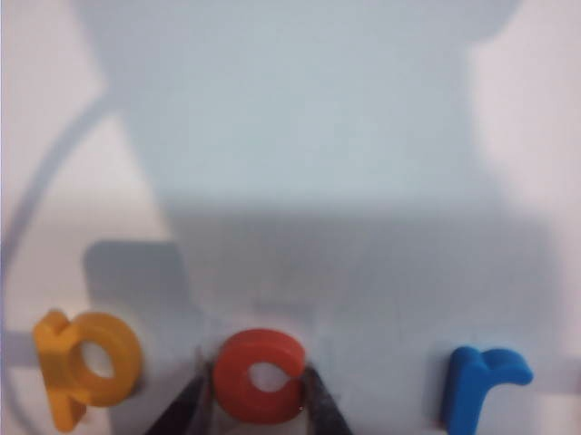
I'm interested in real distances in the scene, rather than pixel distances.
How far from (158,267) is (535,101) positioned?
3.38 inches

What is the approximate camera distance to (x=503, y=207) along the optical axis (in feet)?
0.283

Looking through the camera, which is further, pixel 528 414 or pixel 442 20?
pixel 528 414

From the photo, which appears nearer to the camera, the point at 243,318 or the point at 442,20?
the point at 442,20

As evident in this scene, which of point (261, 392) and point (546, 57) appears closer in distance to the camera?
point (546, 57)

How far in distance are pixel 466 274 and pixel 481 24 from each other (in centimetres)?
5.0

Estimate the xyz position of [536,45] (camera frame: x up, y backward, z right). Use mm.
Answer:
(31, -76, 44)

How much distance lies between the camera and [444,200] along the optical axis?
0.086 m

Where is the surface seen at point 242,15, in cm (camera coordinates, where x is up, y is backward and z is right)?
(3.8, -7.8, -1.0)

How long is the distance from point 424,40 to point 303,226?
0.142 ft

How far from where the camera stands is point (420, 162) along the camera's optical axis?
3.32 inches

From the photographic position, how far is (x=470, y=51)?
0.253ft

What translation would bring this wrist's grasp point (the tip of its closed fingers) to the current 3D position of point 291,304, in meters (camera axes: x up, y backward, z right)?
(0.016, 0.000, 0.008)

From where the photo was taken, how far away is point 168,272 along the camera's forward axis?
9.5cm

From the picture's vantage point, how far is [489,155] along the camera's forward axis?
8.3 centimetres

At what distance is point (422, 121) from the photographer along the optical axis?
0.268 ft

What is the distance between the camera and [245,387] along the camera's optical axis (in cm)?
9.7

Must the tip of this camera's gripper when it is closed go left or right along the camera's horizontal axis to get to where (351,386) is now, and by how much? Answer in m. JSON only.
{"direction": "right", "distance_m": 0.023}

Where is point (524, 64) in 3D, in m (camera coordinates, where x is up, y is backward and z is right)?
(0.028, -0.077, 0.043)

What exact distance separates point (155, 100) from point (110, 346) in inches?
2.27

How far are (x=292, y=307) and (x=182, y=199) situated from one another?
3.5 cm

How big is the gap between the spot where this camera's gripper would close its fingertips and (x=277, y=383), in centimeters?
0.6

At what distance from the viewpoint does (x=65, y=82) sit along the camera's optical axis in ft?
0.273

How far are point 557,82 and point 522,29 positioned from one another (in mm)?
12
